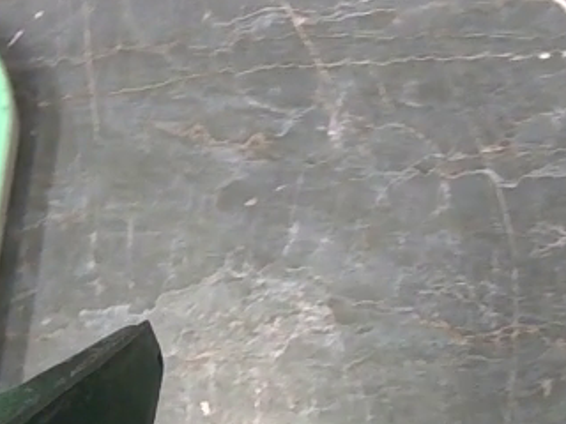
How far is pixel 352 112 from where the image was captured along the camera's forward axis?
10.74 inches

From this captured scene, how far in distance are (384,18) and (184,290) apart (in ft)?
0.40

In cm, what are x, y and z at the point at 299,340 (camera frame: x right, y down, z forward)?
(0.7, 4.5, 26.6)

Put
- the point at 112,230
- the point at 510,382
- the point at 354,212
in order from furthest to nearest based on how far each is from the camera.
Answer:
1. the point at 112,230
2. the point at 354,212
3. the point at 510,382

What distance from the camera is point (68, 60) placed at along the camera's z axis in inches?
12.29

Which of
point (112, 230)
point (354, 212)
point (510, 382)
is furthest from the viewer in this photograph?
point (112, 230)

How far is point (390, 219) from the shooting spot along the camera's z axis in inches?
10.34

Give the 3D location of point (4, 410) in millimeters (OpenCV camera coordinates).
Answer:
(-36, 26, 103)

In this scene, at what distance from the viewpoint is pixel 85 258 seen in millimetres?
296

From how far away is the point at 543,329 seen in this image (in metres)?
0.24

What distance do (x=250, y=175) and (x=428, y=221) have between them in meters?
0.07

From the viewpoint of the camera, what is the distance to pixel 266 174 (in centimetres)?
27.9

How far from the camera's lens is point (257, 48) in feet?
0.94

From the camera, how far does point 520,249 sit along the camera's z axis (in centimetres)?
24.7

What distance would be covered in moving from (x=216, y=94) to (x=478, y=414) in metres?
0.15

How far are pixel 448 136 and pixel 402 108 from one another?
0.064 ft

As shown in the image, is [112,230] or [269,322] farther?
[112,230]

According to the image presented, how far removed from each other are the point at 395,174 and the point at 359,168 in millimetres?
13

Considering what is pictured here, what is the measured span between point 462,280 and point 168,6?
15.2 centimetres

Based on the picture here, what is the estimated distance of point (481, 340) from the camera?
0.25 metres

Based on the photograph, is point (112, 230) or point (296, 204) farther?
point (112, 230)

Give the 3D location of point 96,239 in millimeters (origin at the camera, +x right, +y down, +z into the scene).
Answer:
(-68, 11, 296)

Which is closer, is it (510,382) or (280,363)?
(510,382)
